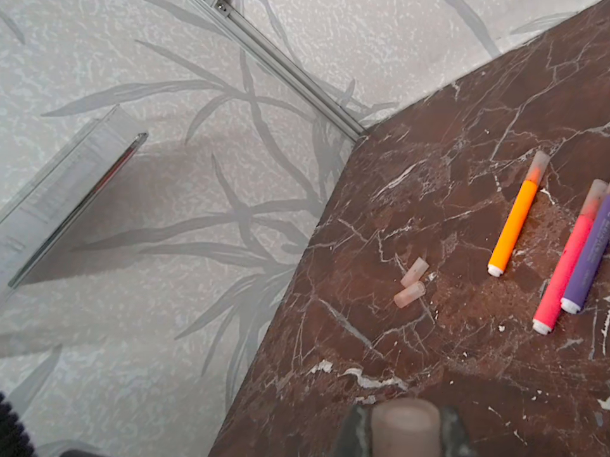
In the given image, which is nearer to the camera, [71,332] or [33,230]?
[33,230]

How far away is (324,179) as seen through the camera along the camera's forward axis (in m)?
0.943

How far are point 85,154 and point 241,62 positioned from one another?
35.4 cm

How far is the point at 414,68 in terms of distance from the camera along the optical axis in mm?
757

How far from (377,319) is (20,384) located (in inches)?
19.42

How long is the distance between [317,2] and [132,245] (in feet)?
1.617

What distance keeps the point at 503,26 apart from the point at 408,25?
163 millimetres

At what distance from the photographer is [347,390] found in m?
0.505

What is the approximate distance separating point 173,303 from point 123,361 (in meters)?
0.099

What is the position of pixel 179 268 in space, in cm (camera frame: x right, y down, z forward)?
(-19.9, 5.8, 79.4)

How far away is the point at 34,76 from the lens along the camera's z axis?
73.1 cm

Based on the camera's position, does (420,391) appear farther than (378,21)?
No

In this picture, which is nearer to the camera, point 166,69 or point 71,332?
point 71,332

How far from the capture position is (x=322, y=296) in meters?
0.678

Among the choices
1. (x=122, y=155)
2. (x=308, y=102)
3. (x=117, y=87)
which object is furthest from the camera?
(x=308, y=102)

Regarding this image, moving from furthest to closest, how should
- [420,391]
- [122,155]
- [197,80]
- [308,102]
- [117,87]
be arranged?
[308,102] > [197,80] > [117,87] > [122,155] > [420,391]

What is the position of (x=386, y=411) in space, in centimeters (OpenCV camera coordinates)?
(1.8, 3.5, 9.1)

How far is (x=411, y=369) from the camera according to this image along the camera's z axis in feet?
1.421

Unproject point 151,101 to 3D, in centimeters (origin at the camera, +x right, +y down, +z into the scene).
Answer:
(-25.6, -21.1, 80.3)

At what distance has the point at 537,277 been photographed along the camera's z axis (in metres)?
0.351

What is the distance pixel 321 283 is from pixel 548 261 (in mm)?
402

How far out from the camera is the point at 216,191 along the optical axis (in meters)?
0.835

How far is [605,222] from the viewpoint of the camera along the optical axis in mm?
305
